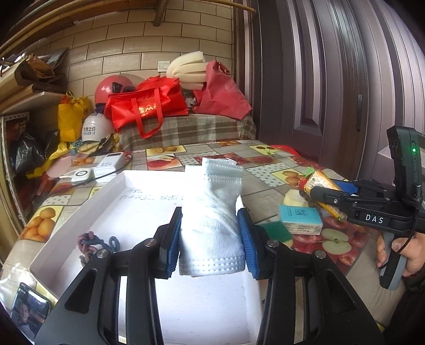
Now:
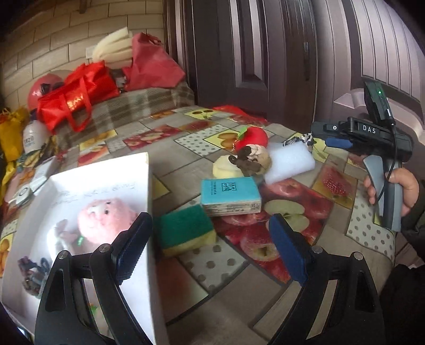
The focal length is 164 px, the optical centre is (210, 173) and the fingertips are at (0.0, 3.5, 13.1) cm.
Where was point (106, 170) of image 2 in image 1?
[188, 180]
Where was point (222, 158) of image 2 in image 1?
[292, 190]
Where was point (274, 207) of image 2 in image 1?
[328, 233]
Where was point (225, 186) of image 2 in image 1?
[297, 211]
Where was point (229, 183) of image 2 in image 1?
[300, 210]
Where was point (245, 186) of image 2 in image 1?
[311, 213]
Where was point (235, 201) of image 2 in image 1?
[304, 223]
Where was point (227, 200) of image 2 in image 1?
[299, 221]
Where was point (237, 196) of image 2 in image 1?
[306, 220]
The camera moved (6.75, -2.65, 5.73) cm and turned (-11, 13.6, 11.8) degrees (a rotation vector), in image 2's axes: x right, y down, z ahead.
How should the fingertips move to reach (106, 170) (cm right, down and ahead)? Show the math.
Match in image 1: (188, 180)
Lens distortion: too large to triangulate
Estimated depth ≈ 26.4 cm
Right of the camera ≈ -19.5 cm
Down from the camera ≈ -0.6 cm
Offset = (right, down, depth) - fingertips = (-19.5, -0.6, 26.4) - (0.0, 3.5, 13.1) = (-19.5, -4.1, 13.3) cm
Would the fingertips close on that exact spot? no
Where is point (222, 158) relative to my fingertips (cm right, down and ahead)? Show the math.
Match in image 1: (292, 190)
Lens distortion: too large to triangulate
Estimated depth ≈ 26.5 cm
Right of the camera = (x - centre x) · depth / focal length = (222 - 210) · 26.5 / 164 = 1.9 cm
Down from the camera = (y - centre y) · depth / focal length = (158 - 173) · 26.5 / 164 = -2.4 cm
Offset = (right, down, depth) - fingertips = (1.9, -2.4, 26.5) - (0.0, 3.5, 13.1) = (1.9, -5.9, 13.4) cm
Would the fingertips close on that exact spot? no
